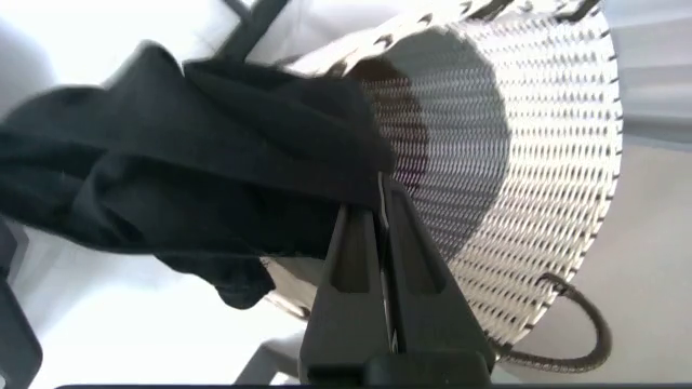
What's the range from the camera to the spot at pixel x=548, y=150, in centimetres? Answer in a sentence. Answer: The spot at pixel x=548, y=150 appears at a camera distance of 52.1 centimetres.
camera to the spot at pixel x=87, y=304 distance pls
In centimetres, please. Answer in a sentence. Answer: Looking through the camera, the spot at pixel x=87, y=304 is about 53.1 centimetres away.
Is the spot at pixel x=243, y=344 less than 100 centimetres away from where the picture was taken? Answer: yes
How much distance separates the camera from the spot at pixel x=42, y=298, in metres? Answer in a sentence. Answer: From the viewpoint of this photo, the spot at pixel x=42, y=298 is 0.498 metres away.
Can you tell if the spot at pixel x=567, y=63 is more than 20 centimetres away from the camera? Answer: yes
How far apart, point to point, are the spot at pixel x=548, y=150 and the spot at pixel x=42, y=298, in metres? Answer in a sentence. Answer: As the crow flies, the spot at pixel x=548, y=150 to the spot at pixel x=42, y=298 is 0.772 metres.
